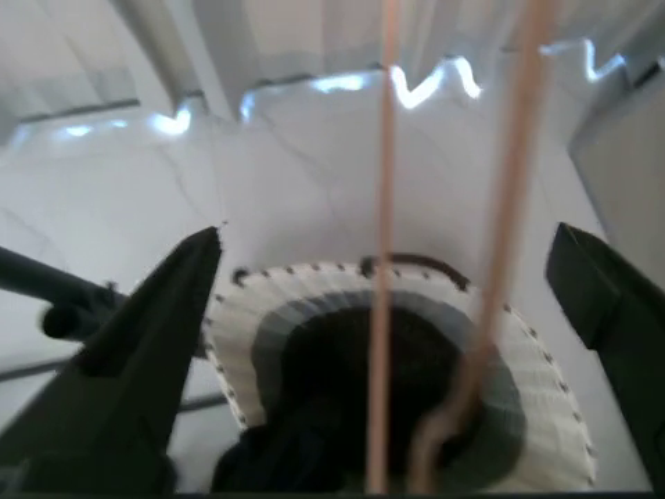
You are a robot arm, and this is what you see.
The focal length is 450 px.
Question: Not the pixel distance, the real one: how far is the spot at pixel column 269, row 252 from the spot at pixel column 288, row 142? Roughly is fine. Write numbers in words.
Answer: Two hundred ninety-four millimetres.

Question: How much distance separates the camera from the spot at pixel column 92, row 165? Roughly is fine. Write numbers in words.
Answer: One thousand one hundred twenty-two millimetres.

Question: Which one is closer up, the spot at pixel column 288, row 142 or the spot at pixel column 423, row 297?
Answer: The spot at pixel column 423, row 297.

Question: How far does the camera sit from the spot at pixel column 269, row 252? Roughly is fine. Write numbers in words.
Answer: One thousand seventy-five millimetres.

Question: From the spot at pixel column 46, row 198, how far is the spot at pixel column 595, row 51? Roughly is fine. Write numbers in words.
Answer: One thousand five hundred three millimetres.

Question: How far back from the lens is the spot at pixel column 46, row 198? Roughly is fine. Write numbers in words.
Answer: One thousand ninety-seven millimetres.

